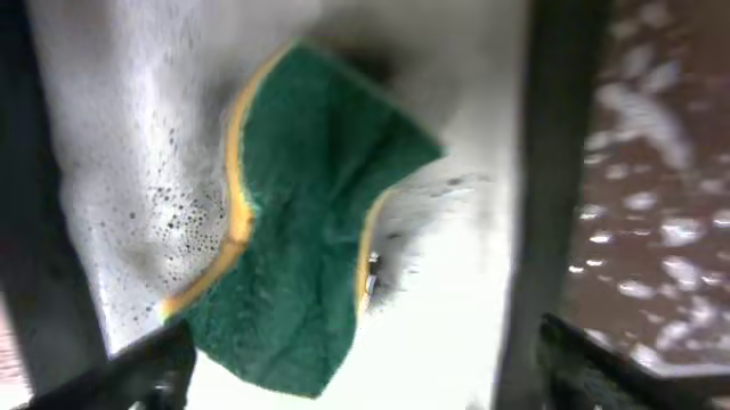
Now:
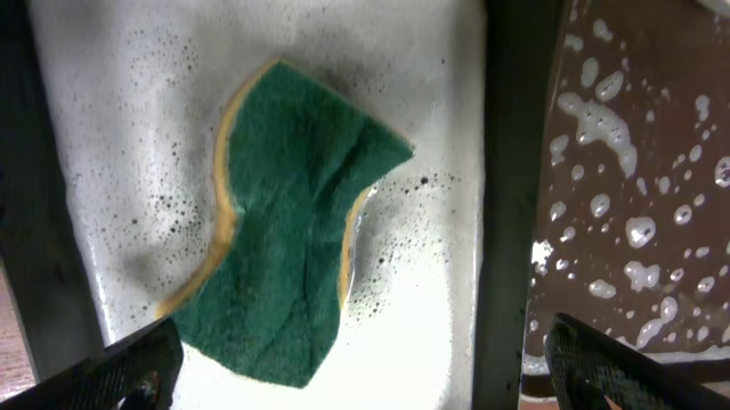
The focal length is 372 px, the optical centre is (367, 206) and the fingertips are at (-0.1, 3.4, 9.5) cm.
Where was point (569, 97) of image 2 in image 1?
[611, 89]
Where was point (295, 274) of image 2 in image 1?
[310, 277]
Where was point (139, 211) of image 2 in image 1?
[137, 204]
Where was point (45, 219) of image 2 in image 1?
[39, 214]
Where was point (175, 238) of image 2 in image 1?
[173, 234]
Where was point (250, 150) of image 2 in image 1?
[266, 142]
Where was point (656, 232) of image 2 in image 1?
[696, 234]
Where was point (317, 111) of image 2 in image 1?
[340, 100]
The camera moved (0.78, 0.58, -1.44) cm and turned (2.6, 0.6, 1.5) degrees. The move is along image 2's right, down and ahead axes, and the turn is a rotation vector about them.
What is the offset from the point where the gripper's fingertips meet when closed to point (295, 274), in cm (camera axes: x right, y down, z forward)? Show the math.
In image 1: (310, 277)
Lens distortion: small
With the camera's turn undone = (310, 277) rotated by (-2.6, -0.6, -1.5) degrees = (308, 296)
Shift in y = 296 - 274 = 22 px
Pixels from centre = 296 - 206 = 90 px
Depth = (focal length * move down - pixels from centre * move ahead) / shift = (372 * 0.58 - 90 * (-1.44)) / 22 = (215.76 - (-129.6)) / 22 = 345.36 / 22 = 15.7 cm
Right of the camera = (x - centre x) * depth / focal length = (295 - 367) * 15.7 / 372 = -3.0 cm
Down from the camera = (y - centre y) * depth / focal length = (274 - 206) * 15.7 / 372 = 2.9 cm
From the fingertips = (right, down, depth) - fingertips = (-3.0, 2.9, 15.7) - (-0.1, 3.4, 9.5) = (-2.9, -0.5, 6.2) cm
Is that point where the fingertips would close? no
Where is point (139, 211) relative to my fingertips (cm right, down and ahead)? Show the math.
In image 1: (137, 204)
Lens distortion: small
With the camera's turn undone = (137, 204) rotated by (-2.6, -0.6, -1.5) degrees = (132, 227)
Shift in y = 227 - 211 = 16 px
Pixels from centre = 227 - 206 = 21 px
Depth = (focal length * move down - pixels from centre * move ahead) / shift = (372 * 0.58 - 21 * (-1.44)) / 16 = (215.76 - (-30.24)) / 16 = 246 / 16 = 15.4 cm
Right of the camera = (x - centre x) * depth / focal length = (139 - 367) * 15.4 / 372 = -9.4 cm
Down from the camera = (y - centre y) * depth / focal length = (211 - 206) * 15.4 / 372 = 0.2 cm
From the fingertips = (right, down, depth) - fingertips = (-9.4, 0.2, 15.4) - (-0.1, 3.4, 9.5) = (-9.3, -3.2, 5.9) cm
Is that point where the fingertips would close? no
